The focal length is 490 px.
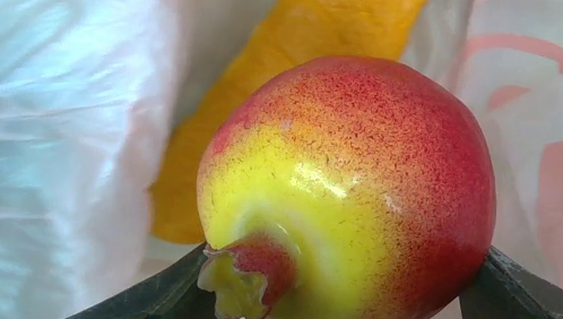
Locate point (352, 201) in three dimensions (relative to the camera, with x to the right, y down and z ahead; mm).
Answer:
(14, 8, 95)

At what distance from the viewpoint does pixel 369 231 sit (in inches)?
3.74

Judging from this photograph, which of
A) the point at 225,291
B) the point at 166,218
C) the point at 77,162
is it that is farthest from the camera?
the point at 166,218

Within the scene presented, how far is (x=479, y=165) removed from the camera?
106mm

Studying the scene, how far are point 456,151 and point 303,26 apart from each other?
14.1 cm

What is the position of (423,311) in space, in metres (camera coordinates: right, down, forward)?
(0.031, 0.033, 0.104)

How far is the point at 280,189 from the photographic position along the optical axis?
3.97 inches

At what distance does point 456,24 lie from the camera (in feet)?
0.834

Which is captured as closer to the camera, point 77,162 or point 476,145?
point 476,145

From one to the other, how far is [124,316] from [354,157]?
0.162 ft

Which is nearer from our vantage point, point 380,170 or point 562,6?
point 380,170

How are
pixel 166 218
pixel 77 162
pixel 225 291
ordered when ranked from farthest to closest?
pixel 166 218
pixel 77 162
pixel 225 291

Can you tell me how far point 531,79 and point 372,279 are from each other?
213 millimetres

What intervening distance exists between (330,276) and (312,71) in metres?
0.045

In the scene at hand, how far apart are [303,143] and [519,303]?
5.2 cm

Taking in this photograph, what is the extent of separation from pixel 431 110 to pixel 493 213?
0.031m

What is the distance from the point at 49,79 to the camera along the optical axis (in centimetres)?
17.3

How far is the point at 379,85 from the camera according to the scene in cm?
10.5

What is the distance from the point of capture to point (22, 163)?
0.577 feet

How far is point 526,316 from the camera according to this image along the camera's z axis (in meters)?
0.082

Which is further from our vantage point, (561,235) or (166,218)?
(166,218)

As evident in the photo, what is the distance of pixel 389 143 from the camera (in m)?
0.098

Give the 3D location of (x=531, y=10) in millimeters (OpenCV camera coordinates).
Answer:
(135, -81, 248)
